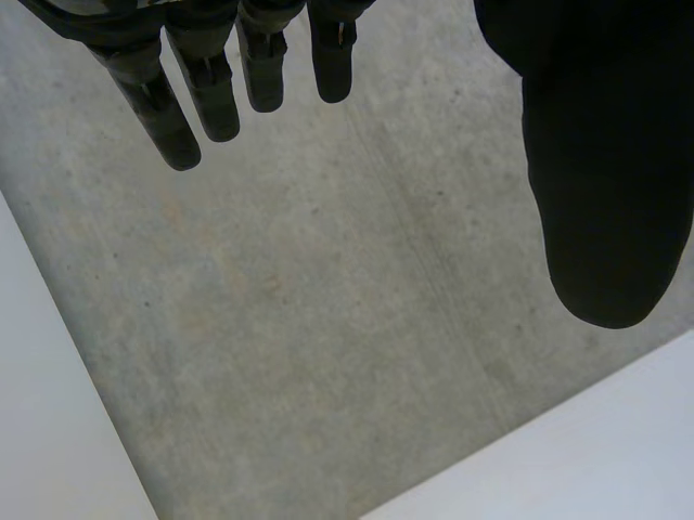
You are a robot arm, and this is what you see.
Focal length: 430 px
Give an estimate of the distance between the spot at pixel (328,307) and the spot at pixel (395,168). I need it in cm.
=> 26 cm.
Give an estimate of the distance between the spot at pixel (332,288) and the spot at pixel (305,378). I need it in cm.
=> 15 cm.
Give an estimate of the distance between the spot at pixel (13,158) and the spot at pixel (367,184). I need it in cm.
=> 56 cm.
What depth does the camera see the spot at pixel (13,158) at? I need it in cm.
=> 66 cm.
Camera-to-spot at pixel (305,378) range? I need it in cm.
=> 70 cm.
How far from the camera would you say the spot at pixel (395,168) is? I need it in cm.
=> 73 cm.
What's the distance from my viewpoint to the spot at pixel (328,307)? I need it in cm.
=> 71 cm.
